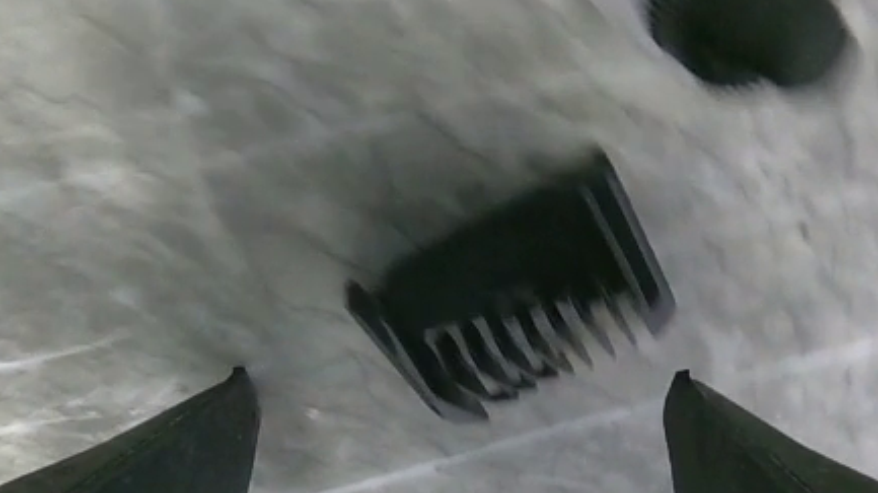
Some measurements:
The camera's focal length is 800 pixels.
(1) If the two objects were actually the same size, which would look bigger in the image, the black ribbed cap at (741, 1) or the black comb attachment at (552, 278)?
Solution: the black ribbed cap
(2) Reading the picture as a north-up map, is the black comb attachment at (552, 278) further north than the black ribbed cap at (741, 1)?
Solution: no
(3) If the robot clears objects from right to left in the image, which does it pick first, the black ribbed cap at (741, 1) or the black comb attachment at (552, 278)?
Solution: the black ribbed cap
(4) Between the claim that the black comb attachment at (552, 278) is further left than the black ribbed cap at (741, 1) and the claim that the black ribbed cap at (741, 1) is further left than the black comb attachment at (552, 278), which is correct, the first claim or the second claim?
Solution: the first claim
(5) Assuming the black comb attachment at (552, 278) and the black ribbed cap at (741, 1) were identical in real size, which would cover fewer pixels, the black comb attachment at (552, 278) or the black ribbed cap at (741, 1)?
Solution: the black comb attachment
